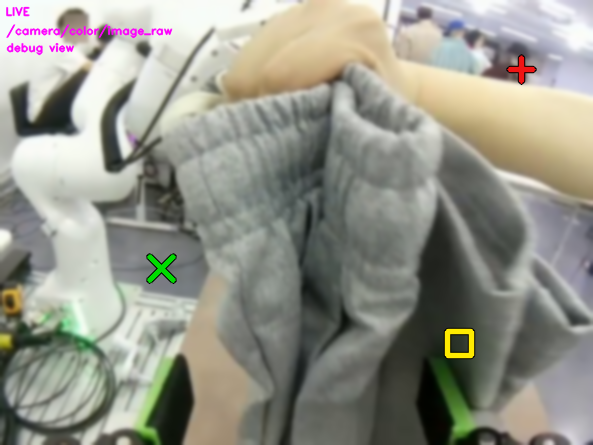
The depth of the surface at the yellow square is 10.7 centimetres.
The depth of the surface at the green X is 229.5 centimetres.
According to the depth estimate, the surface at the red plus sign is 350.6 centimetres from the camera.
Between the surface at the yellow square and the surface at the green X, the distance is 235.1 centimetres.
